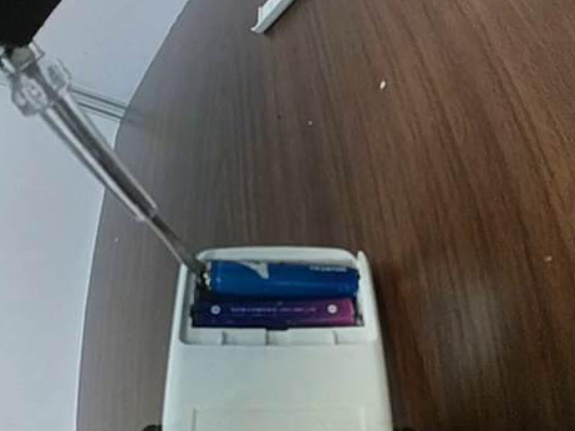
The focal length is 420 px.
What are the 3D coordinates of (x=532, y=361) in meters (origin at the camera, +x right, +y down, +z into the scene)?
(0.054, 0.032, 0.078)

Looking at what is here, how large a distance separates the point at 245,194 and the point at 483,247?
136mm

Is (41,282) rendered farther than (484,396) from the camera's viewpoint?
Yes

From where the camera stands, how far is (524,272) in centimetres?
8.6

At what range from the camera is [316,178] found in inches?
6.50

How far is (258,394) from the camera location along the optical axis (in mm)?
88

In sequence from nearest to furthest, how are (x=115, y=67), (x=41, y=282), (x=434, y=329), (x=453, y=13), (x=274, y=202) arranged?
(x=434, y=329) → (x=453, y=13) → (x=274, y=202) → (x=41, y=282) → (x=115, y=67)

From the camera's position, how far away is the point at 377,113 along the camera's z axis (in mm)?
145

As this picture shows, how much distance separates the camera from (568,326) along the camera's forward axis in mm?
74

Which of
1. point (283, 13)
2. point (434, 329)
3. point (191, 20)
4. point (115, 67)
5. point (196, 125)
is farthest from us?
point (115, 67)

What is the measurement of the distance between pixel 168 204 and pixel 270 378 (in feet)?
0.81

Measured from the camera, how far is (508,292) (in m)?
0.09

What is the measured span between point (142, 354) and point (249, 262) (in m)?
0.21

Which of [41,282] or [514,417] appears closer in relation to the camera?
[514,417]

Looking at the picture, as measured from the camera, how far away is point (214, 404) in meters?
0.09

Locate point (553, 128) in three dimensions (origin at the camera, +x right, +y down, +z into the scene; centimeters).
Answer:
(6.5, -2.2, 8.8)

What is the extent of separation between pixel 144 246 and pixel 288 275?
267 mm

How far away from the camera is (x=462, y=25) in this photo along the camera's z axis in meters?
0.12

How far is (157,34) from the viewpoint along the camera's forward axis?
0.64 m

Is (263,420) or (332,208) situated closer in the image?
(263,420)

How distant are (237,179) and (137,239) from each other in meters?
0.19

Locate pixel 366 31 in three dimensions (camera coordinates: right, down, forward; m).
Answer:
(0.034, -0.077, 0.164)

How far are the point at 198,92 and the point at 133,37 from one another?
41.0 cm
